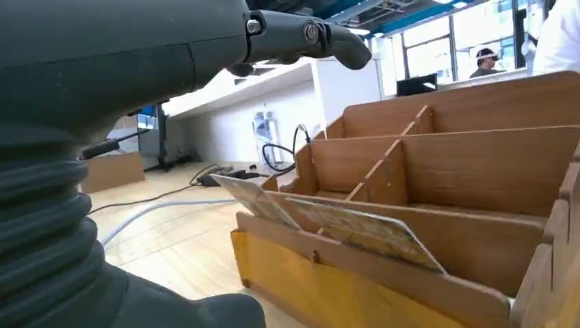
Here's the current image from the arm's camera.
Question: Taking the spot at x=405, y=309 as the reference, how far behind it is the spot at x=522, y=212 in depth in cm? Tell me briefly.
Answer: Close to 5.0 centimeters.

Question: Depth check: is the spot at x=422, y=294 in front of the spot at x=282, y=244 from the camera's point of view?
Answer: yep

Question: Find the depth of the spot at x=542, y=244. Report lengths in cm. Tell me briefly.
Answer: The camera is 10.1 centimeters from the spot at x=542, y=244.

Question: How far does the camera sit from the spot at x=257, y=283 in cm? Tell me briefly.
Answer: 22.6 centimeters or so.

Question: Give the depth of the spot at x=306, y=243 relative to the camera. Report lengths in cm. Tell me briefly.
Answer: About 16.4 centimeters.

